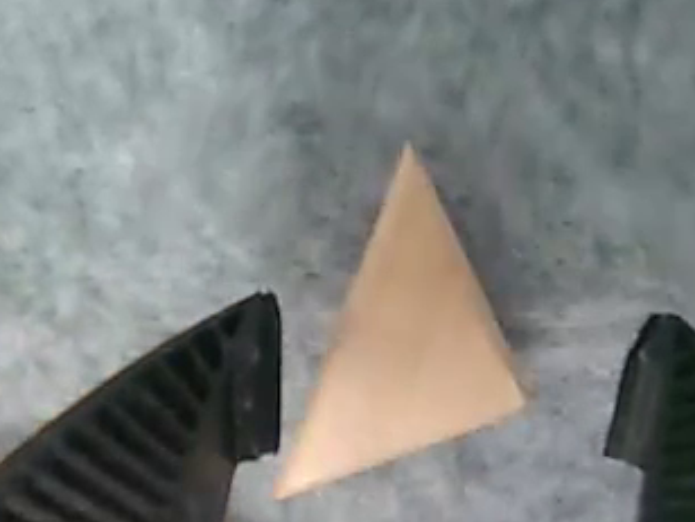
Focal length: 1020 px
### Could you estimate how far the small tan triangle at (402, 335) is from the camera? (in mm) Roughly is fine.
The range from the camera to the small tan triangle at (402, 335) is 126 millimeters.

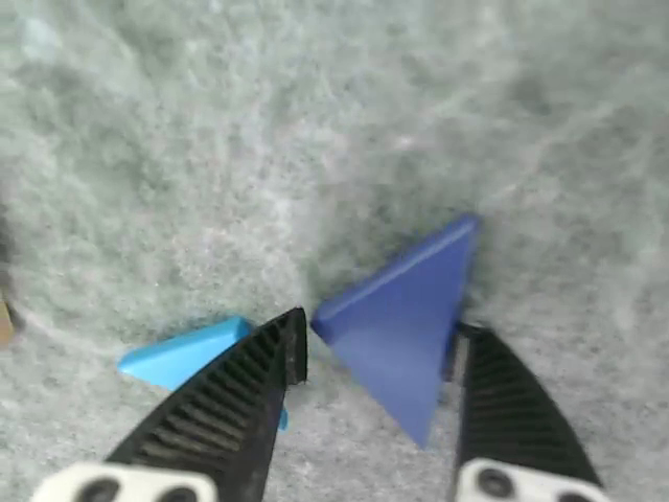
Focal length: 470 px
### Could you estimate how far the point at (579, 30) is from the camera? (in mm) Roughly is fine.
The range from the camera to the point at (579, 30) is 87 millimeters.

